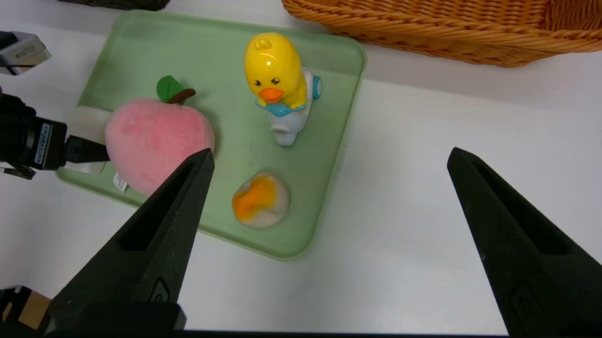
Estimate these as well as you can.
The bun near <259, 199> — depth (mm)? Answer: 304
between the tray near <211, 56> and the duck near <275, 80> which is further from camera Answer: tray
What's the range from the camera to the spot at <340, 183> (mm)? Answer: 340
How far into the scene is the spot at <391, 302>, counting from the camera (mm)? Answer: 300
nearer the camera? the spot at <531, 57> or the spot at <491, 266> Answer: spot at <491, 266>
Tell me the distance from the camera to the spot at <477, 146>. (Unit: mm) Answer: 319
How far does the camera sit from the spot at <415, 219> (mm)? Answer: 315
